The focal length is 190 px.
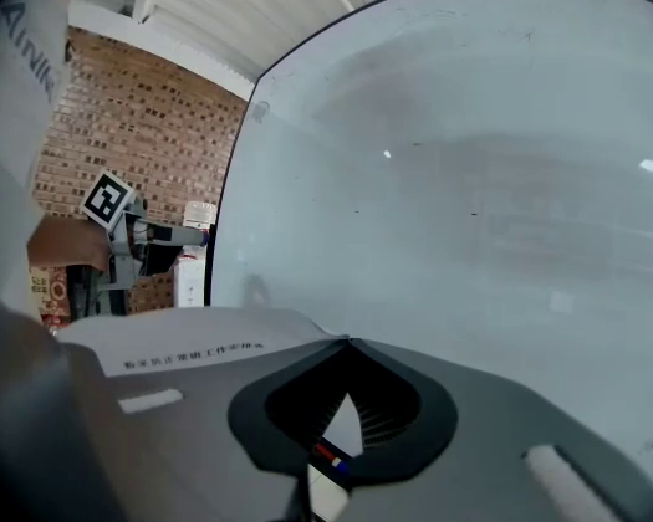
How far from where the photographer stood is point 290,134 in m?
0.304

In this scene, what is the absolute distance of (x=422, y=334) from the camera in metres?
0.153

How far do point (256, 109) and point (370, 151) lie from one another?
0.463 metres

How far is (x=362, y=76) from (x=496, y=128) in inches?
8.26

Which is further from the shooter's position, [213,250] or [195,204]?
[195,204]

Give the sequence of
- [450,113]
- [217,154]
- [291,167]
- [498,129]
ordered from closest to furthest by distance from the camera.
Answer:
[498,129] < [450,113] < [291,167] < [217,154]

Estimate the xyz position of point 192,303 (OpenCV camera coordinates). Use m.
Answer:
(-0.988, 0.321, 1.244)

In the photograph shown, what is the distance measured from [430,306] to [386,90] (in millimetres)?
262

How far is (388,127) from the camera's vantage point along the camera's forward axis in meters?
0.177

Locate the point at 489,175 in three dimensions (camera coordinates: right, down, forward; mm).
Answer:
(136, -71, 115)

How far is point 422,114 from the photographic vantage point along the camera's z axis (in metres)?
0.151

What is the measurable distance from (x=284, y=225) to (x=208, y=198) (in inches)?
61.76

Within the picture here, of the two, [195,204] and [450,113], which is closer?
[450,113]

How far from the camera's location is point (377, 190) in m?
0.187

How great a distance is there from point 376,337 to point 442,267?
0.097 meters

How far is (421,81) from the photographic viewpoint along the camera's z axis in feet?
0.482

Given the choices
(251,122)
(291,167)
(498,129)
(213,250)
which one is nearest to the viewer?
(498,129)

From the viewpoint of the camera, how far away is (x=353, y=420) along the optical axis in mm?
192

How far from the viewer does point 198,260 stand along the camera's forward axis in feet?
4.203

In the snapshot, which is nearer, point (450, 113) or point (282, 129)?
point (450, 113)

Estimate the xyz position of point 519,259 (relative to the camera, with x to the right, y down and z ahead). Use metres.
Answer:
(0.147, 0.001, 0.102)

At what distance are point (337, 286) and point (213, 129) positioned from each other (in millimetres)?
1852

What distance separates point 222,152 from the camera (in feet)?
4.626
